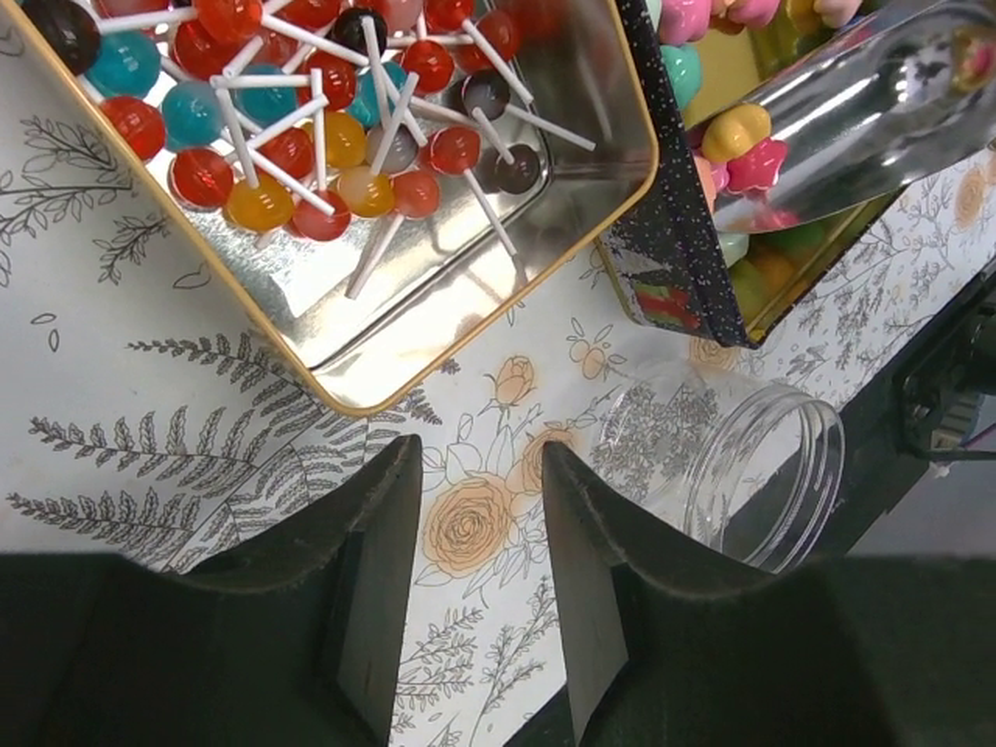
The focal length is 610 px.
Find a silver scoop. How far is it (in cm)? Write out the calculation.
Location: (890, 101)
Opposite edges: (825, 45), (889, 191)
Size in the image = √((889 - 825)² + (191 - 45)²) = 159 px
Physical size ≈ 5.3 cm
Depth = focal length · physical size / size in the image = 610 · 5.3 / 159 = 20.3 cm
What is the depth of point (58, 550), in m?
0.16
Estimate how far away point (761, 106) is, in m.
0.20
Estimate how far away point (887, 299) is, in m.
0.37
